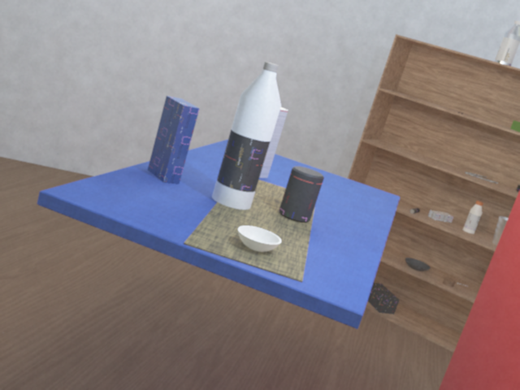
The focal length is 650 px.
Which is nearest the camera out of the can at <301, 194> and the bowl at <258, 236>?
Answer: The bowl.
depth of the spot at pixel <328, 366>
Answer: 229 centimeters.
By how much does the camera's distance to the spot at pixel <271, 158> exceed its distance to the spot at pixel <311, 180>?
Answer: 35 centimeters.
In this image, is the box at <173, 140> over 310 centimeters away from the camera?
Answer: No.
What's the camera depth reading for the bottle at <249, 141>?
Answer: 135 centimeters.
